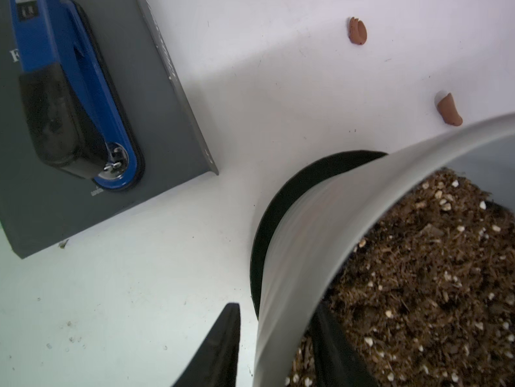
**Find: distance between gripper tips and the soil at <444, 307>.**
About 12.8 centimetres.

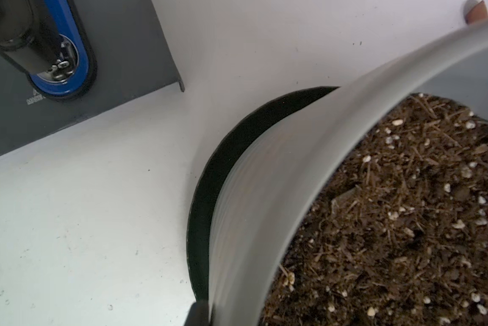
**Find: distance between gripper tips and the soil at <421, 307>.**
About 12.6 centimetres.

